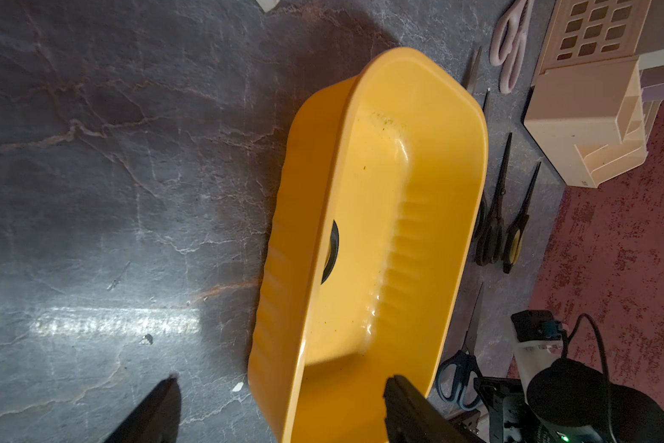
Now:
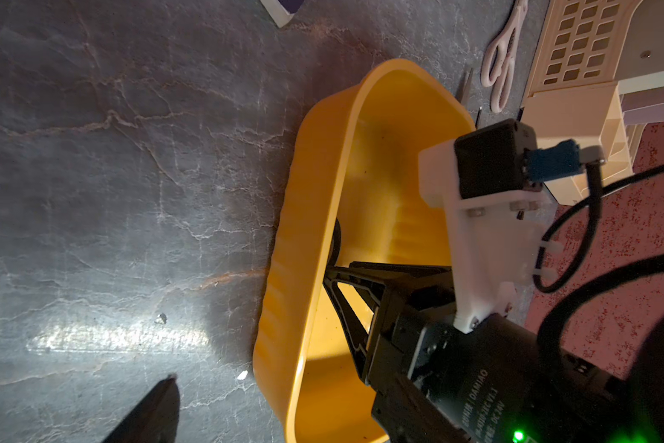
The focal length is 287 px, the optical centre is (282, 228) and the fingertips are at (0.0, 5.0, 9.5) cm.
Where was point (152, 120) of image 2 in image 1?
[123, 128]
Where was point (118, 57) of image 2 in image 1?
[77, 57]
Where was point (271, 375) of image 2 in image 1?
[263, 388]
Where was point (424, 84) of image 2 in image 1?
[428, 73]
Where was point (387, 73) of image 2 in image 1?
[388, 65]
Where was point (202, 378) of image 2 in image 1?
[195, 394]
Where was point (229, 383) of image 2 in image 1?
[223, 396]
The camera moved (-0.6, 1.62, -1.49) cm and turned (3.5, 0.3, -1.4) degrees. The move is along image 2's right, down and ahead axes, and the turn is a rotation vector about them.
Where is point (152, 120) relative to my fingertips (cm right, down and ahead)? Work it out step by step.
Match in image 1: (123, 128)
Lens distortion: small
With the camera's turn undone = (123, 128) rotated by (-3.5, -0.3, 1.4) degrees = (126, 143)
Disparity in x = 126 - 152 = -26 px
Pixels from centre = 126 - 282 = -156 px
Depth = (focal length * move right - pixels from centre * move ahead) / disparity = (287 * (-0.6) - (-156) * (-1.49)) / (-26) = (-172.2 - 232.44) / (-26) = -404.64 / (-26) = 15.6 cm
Right of the camera ≈ -7.0 cm
Down from the camera ≈ -5.4 cm
Offset = (right, down, depth) - fingertips = (-7.0, -5.4, 15.6) - (0.0, 5.0, 9.5) = (-7.0, -10.4, 6.1) cm
Between the fingers? no
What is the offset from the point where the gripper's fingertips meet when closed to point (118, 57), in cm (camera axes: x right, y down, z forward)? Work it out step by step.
Match in image 1: (77, 57)
Lens distortion: small
With the camera's turn undone = (77, 57) rotated by (-3.5, -0.3, 1.4) degrees = (86, 75)
Disparity in x = 86 - 118 = -32 px
Pixels from centre = 86 - 282 = -196 px
Depth = (focal length * move right - pixels from centre * move ahead) / disparity = (287 * (-0.6) - (-196) * (-1.49)) / (-32) = (-172.2 - 292.04) / (-32) = -464.24 / (-32) = 14.5 cm
Right of the camera ≈ -8.3 cm
Down from the camera ≈ -8.1 cm
Offset = (right, down, depth) - fingertips = (-8.3, -8.1, 14.5) - (0.0, 5.0, 9.5) = (-8.3, -13.1, 5.0) cm
Between the fingers? no
